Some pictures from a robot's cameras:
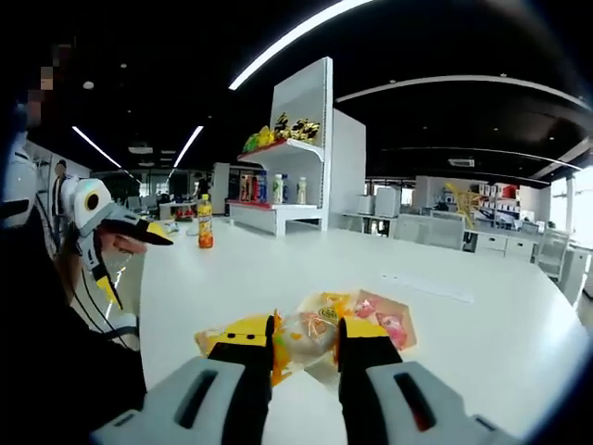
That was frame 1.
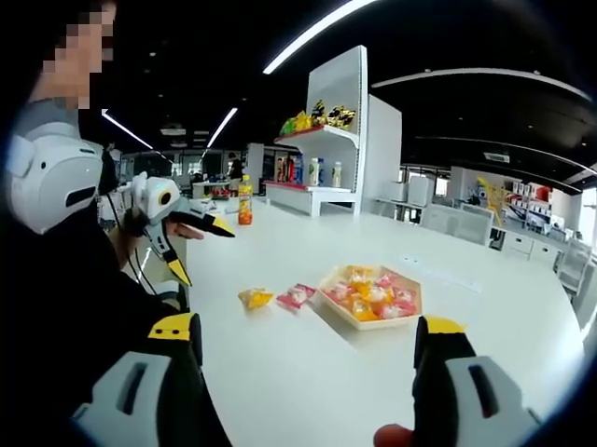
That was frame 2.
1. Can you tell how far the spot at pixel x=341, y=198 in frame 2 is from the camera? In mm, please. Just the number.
1203
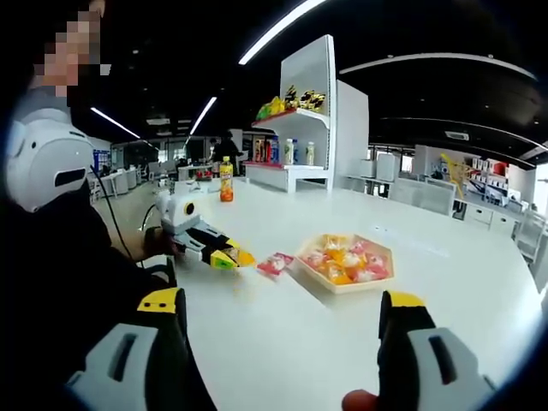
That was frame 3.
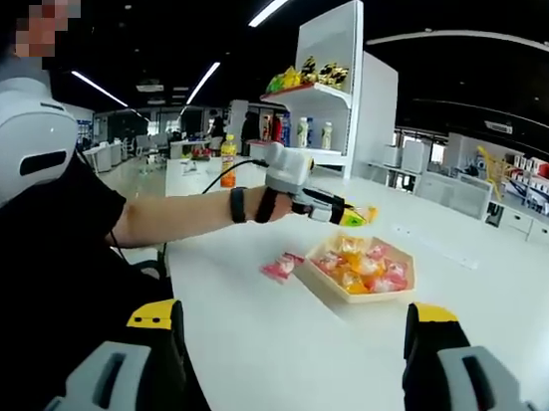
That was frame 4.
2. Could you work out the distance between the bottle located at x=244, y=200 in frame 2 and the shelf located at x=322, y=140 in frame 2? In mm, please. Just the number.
754
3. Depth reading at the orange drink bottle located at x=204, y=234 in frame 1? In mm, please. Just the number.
707
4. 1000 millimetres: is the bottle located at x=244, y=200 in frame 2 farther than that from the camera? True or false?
false
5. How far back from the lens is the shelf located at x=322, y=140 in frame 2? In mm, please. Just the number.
1267
